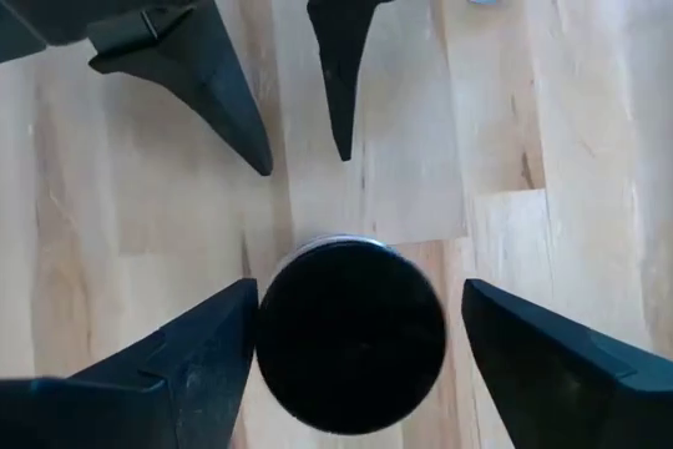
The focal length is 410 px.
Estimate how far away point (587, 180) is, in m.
0.207
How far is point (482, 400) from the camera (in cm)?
20.2
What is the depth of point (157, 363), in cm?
6.2
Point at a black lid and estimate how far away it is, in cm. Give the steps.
Pixel: (352, 336)
Endpoints: (298, 419), (401, 256)
Size in the image = sqrt((401 - 298)^2 + (419 - 256)^2) = 193 px
Real size: about 5.2 cm
Distance = focal length * real size / size in the image = 410 * 5.2 / 193 = 11.0 cm
